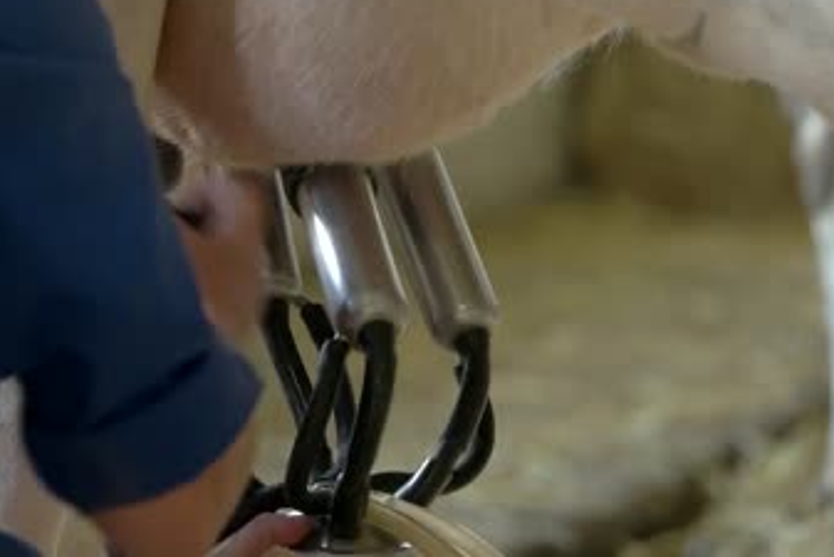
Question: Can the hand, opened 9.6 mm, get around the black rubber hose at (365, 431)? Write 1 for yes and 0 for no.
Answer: 0

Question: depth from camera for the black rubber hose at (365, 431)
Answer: 2.529 m.

